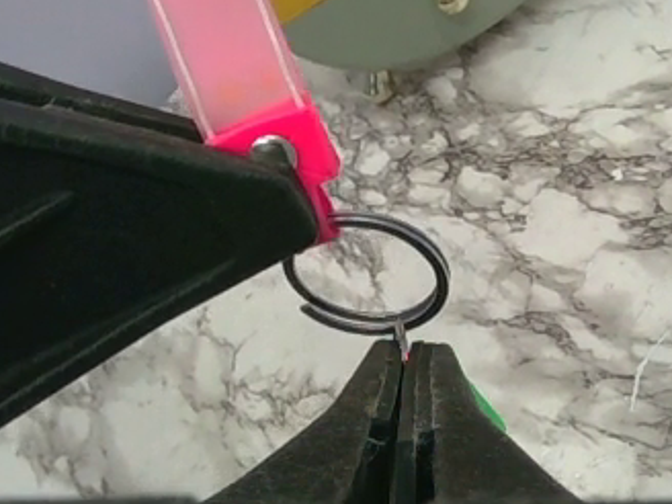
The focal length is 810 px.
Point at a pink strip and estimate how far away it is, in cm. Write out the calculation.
Pixel: (230, 58)
Edge pixels: (173, 66), (276, 21)
Size in the image = √((276 − 173)² + (66 − 21)²) = 112 px
Actual size ≈ 1.8 cm
Distance from the camera = focal length × actual size / size in the image = 810 × 1.8 / 112 = 13.0 cm
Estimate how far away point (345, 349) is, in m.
0.447
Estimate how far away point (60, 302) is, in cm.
12.5
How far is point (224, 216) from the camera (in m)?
0.125
